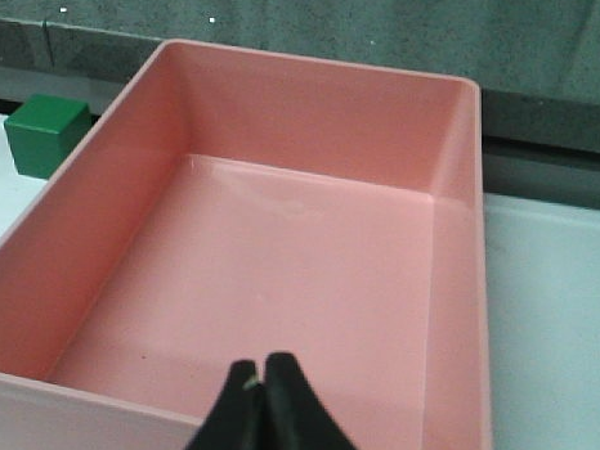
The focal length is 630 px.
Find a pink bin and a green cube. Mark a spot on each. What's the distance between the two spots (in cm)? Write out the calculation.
Pink bin: pixel (258, 205), depth ≈ 50.4 cm
Green cube: pixel (49, 125), depth ≈ 49.4 cm
Gap in the image plane ≈ 17.3 cm
Depth gap = 50.4 - 49.4 = 1.0 cm
Straight-line distance = √(gap in the image plane² + depth gap²) = √(17.3² + 1.0²) = 17.3 cm
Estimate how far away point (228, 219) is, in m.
0.489
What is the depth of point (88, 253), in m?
0.404
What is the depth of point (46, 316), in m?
0.365
